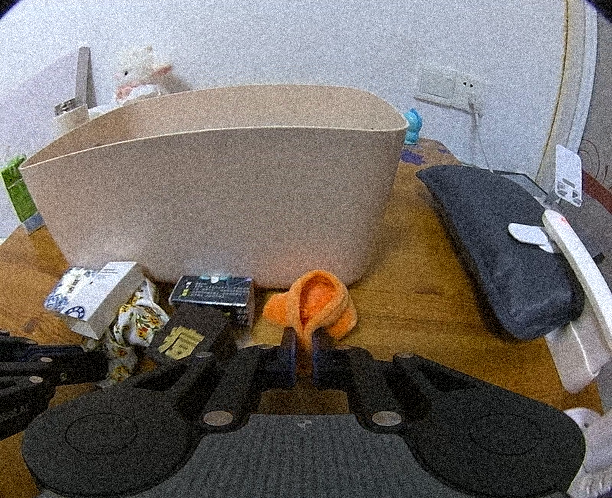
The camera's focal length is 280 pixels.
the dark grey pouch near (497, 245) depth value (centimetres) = 18.4
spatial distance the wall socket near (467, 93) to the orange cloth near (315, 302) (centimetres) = 60.7
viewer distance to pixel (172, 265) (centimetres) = 17.6
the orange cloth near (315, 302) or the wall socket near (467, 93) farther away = wall socket
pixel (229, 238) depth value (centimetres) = 15.8
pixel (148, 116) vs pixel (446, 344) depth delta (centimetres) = 10.2
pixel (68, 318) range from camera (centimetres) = 12.9
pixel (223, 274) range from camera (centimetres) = 18.1
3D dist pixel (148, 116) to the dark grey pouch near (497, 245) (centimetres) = 38.7
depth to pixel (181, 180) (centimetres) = 12.9
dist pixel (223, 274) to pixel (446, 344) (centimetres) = 15.6
